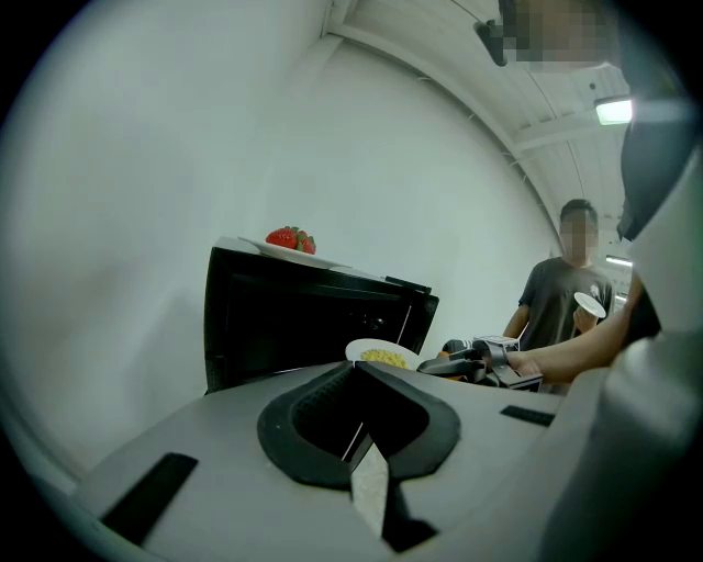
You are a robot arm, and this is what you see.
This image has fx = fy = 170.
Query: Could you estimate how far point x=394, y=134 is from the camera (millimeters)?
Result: 852 mm
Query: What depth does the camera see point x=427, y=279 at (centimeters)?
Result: 116.4 cm
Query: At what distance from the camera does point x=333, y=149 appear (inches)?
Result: 30.5 in
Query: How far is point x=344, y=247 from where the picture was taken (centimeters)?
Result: 92.1 cm
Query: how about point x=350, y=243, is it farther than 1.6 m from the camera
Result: no
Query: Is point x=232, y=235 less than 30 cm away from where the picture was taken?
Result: no
